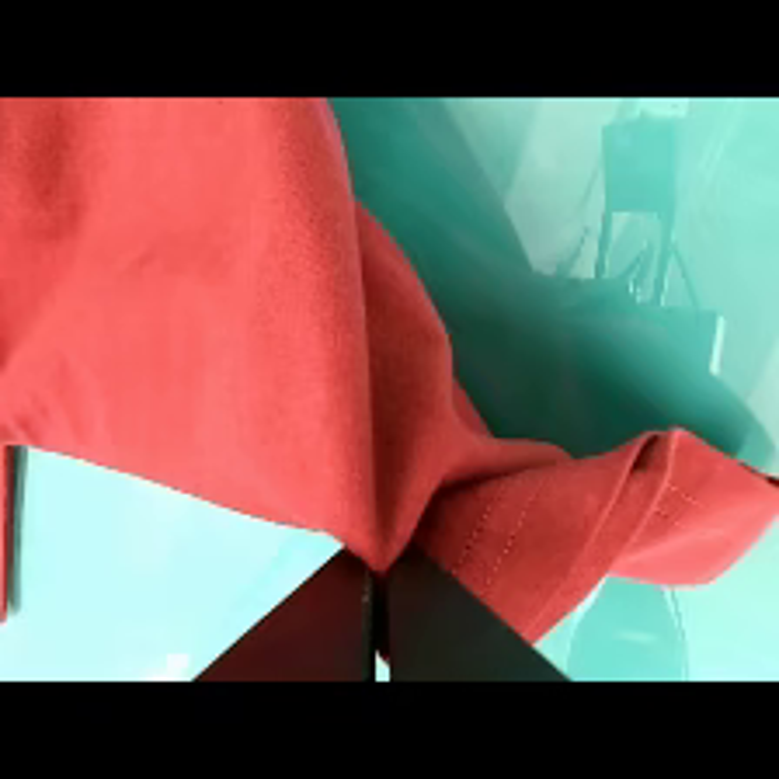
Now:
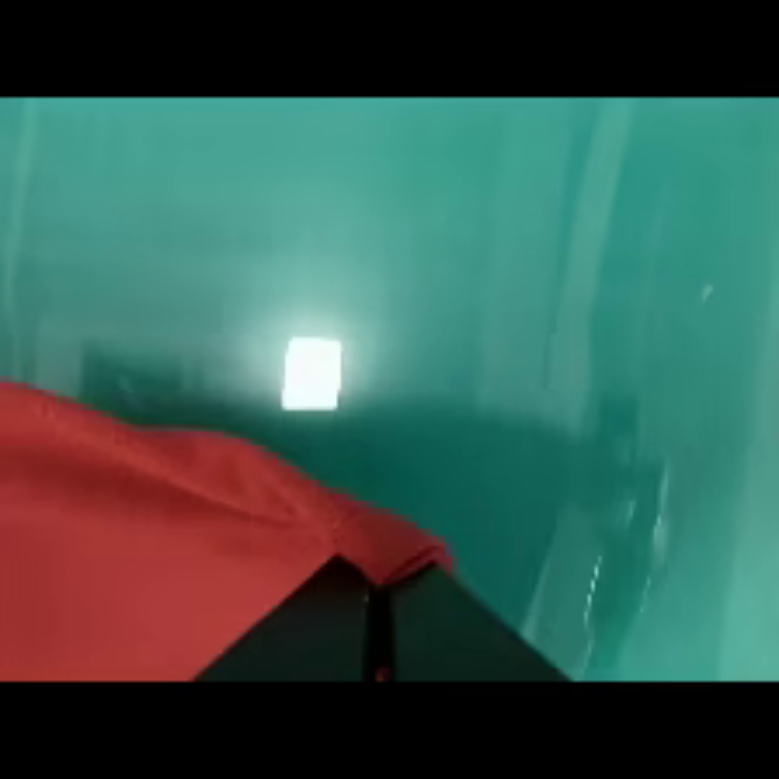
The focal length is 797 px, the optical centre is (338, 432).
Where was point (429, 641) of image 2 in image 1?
on the gripper
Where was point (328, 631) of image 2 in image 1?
on the gripper
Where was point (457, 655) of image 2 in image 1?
on the gripper
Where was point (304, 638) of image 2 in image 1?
on the gripper
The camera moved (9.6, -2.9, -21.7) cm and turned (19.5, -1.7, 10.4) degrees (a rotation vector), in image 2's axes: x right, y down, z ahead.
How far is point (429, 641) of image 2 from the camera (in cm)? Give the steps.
In image 1: it moves with the camera, so can't triangulate
Estimated depth ≈ 11.8 cm
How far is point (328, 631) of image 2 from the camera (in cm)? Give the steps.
In image 1: it moves with the camera, so can't triangulate
Estimated depth ≈ 11.8 cm
